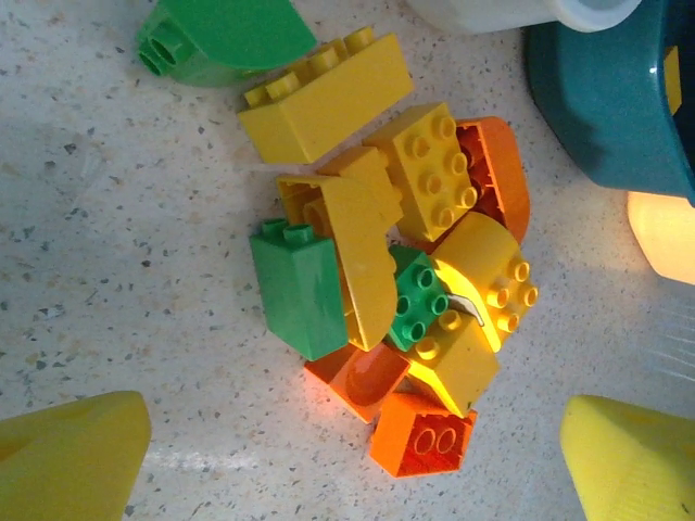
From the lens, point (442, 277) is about 18.0 centimetres away.
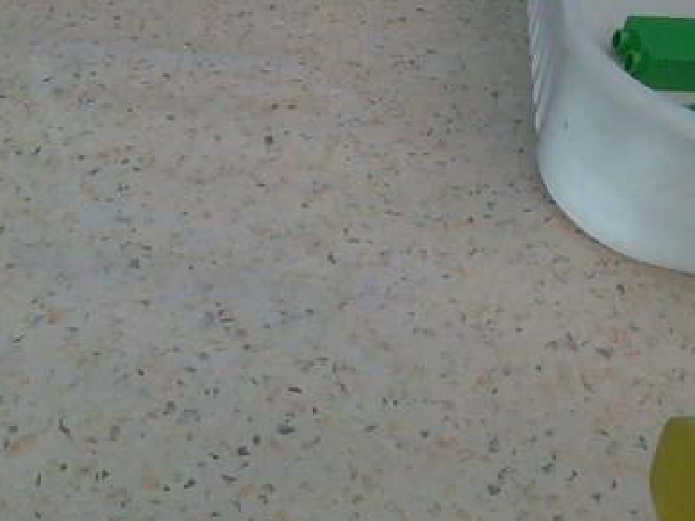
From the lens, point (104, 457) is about 17.1 centimetres away.
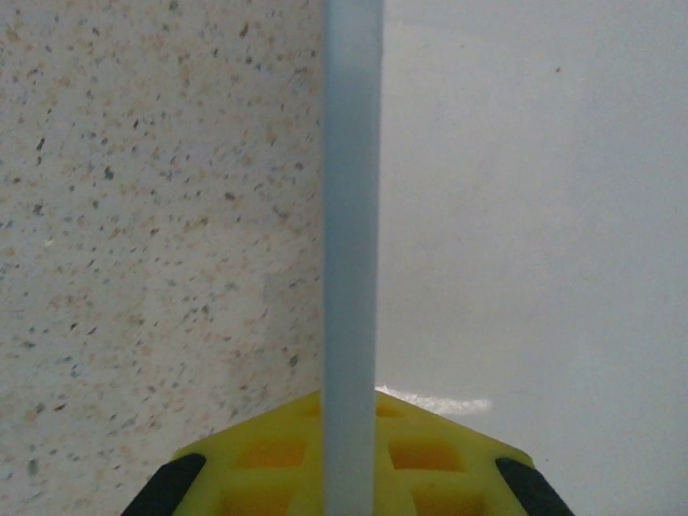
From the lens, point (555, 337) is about 16.2 centimetres away.
